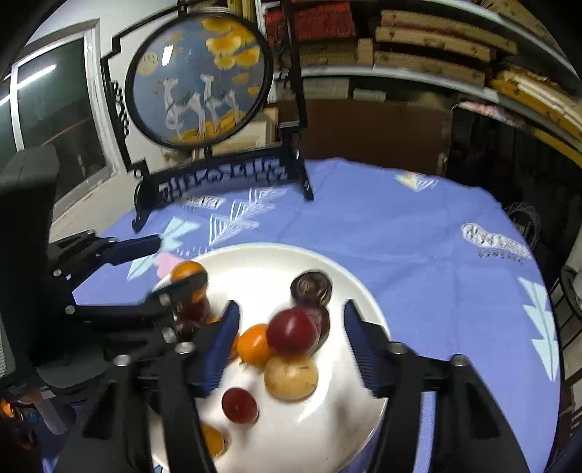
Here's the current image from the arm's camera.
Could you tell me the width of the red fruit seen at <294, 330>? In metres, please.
0.037

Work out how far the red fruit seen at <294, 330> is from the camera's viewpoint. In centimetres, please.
14.0

